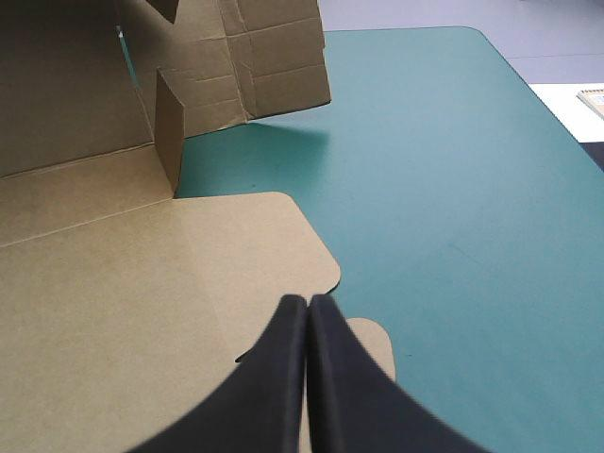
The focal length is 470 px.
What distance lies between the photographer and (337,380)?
0.260ft

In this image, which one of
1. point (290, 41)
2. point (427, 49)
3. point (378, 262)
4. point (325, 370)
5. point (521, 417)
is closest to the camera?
point (325, 370)

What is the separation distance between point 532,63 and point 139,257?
227.4 centimetres

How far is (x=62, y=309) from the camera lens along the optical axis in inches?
12.76

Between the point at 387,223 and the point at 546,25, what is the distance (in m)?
2.266

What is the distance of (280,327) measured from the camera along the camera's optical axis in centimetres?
9.8

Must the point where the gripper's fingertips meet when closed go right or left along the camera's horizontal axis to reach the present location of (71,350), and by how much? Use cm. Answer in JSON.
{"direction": "left", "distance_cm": 14.8}

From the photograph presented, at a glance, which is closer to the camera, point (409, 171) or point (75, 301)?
point (75, 301)

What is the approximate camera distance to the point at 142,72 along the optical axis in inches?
18.01

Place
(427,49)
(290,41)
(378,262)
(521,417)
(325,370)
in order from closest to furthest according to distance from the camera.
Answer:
(325,370) → (521,417) → (378,262) → (290,41) → (427,49)

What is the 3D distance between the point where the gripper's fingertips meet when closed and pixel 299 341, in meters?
0.028

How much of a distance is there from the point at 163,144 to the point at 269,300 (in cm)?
19.4

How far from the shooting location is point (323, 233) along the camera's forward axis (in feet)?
1.267

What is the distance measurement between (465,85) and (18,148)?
19.57 inches

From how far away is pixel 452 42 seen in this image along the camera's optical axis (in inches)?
26.86

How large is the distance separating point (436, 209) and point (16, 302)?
33.4 centimetres

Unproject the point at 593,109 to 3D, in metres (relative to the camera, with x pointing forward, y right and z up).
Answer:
(0.962, 0.597, 0.196)

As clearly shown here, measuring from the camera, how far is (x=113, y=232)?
0.381m

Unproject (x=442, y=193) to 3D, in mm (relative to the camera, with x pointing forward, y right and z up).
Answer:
(426, 129, 10)

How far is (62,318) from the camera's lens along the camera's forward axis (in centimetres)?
31.8

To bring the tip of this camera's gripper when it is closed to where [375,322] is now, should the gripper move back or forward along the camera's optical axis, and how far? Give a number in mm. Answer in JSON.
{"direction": "forward", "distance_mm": 200}

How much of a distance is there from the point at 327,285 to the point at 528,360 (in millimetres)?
139

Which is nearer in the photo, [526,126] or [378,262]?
[378,262]

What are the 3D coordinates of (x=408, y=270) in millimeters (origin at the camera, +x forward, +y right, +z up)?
(358, 82, -50)

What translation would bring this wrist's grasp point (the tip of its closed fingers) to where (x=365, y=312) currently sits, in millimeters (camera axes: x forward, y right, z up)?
(205, 44, -44)

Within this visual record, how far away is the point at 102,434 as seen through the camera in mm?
261

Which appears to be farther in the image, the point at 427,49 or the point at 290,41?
the point at 427,49
